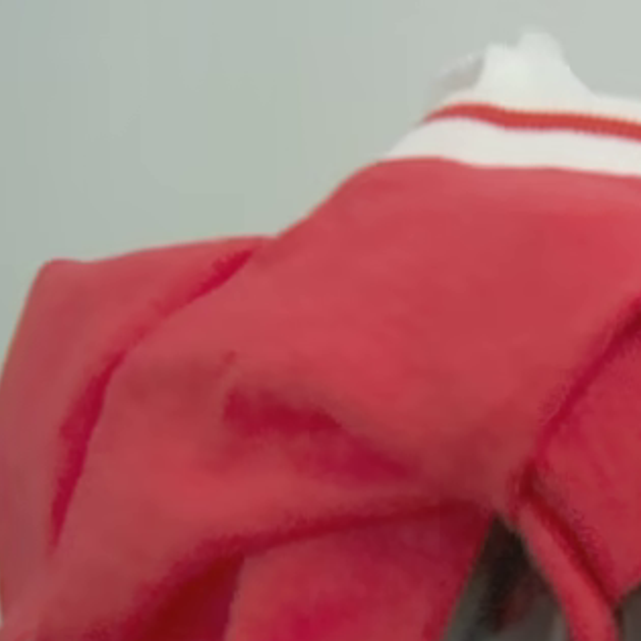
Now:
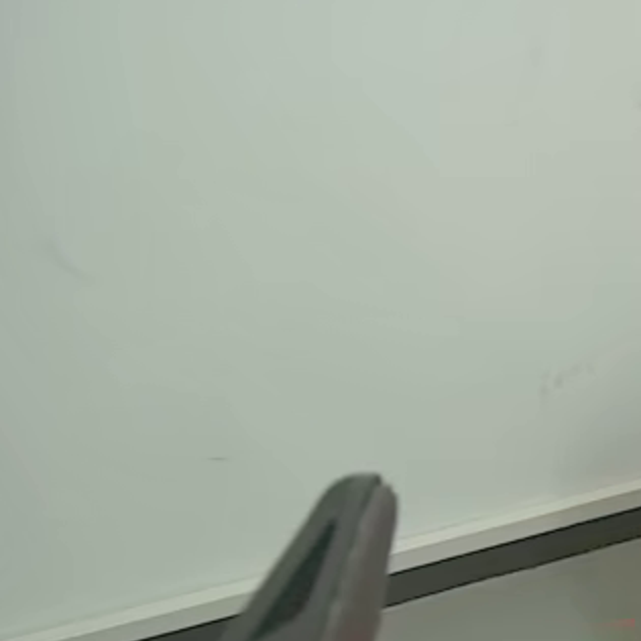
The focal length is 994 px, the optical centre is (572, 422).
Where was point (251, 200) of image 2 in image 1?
hidden
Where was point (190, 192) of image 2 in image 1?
hidden
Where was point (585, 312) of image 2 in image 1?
out of view
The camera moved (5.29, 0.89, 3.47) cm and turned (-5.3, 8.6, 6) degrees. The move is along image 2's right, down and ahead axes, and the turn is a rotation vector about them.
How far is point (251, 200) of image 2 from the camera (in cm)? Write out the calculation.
In image 1: hidden, so can't triangulate
Depth by eye ≈ 66.7 cm
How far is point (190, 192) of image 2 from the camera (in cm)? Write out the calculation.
In image 1: hidden, so can't triangulate
Depth by eye ≈ 64.7 cm
